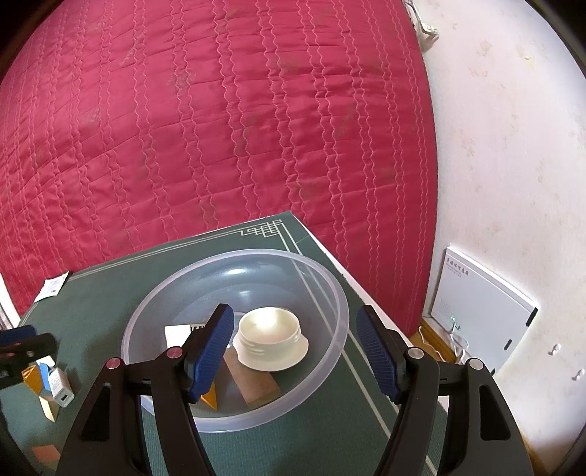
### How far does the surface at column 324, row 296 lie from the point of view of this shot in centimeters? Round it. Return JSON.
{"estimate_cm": 21}

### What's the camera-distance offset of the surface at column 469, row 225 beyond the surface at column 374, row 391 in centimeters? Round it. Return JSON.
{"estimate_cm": 40}

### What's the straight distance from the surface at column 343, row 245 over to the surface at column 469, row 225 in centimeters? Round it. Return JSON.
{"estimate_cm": 42}

